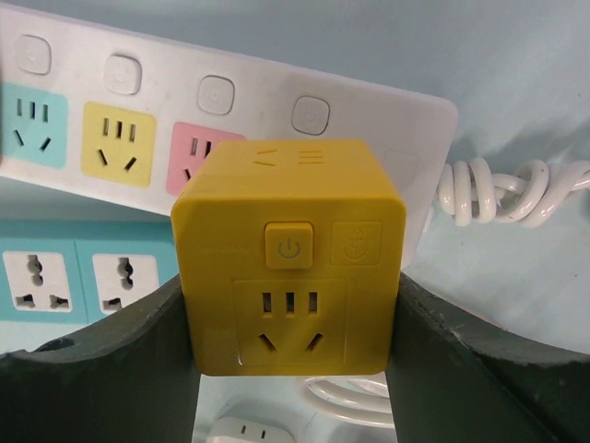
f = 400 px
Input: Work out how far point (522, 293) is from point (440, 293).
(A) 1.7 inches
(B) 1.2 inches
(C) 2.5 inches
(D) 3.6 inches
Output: (A)
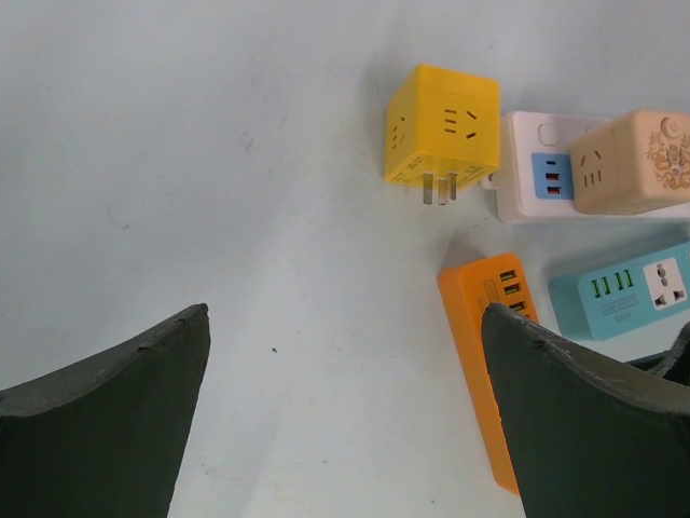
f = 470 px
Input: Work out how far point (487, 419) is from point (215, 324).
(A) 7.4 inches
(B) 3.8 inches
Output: (A)
